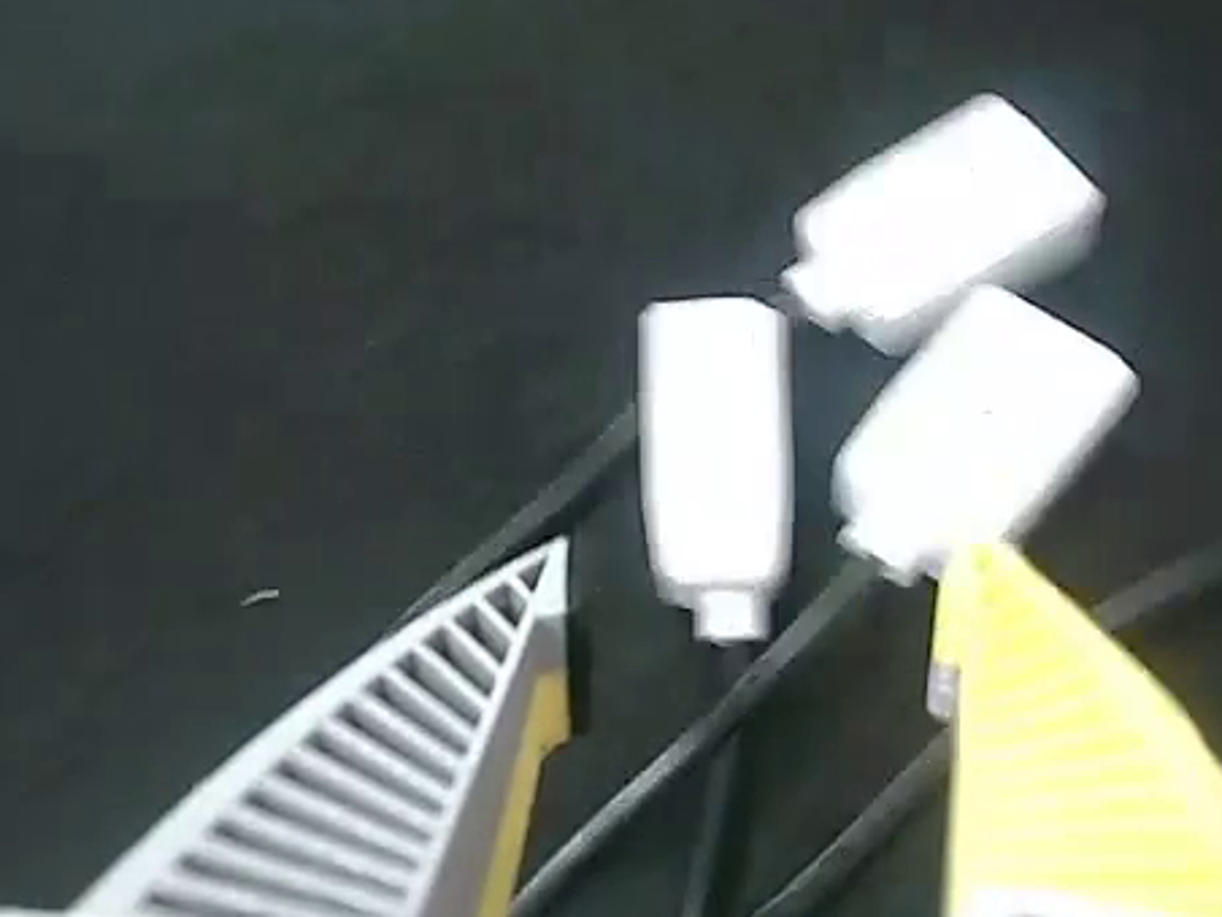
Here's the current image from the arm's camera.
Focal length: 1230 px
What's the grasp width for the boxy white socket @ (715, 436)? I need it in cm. 2.6 cm
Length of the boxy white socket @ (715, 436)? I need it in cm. 5.8 cm
